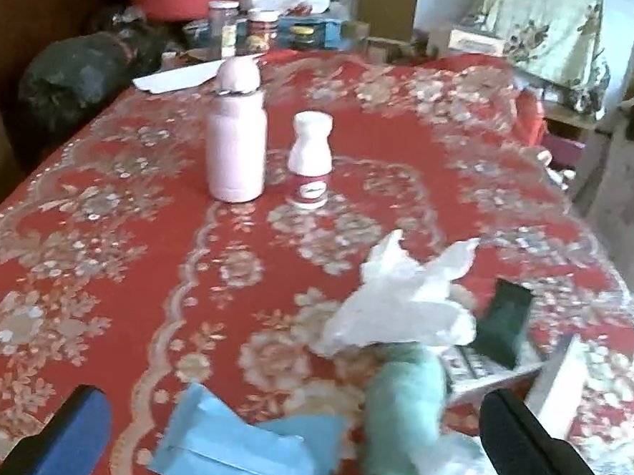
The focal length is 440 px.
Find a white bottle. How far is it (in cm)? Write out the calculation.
Location: (310, 158)
Edges: (309, 208), (310, 111)
Apparent size = sqrt((310 - 309)**2 + (208 - 111)**2) = 97 px
Physical size ~ 11.3 cm
Distance from the camera = focal length * physical size / apparent size = 440 * 11.3 / 97 = 51.3 cm
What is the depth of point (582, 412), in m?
0.31
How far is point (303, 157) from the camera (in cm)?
48.3
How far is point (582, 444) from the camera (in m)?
0.29
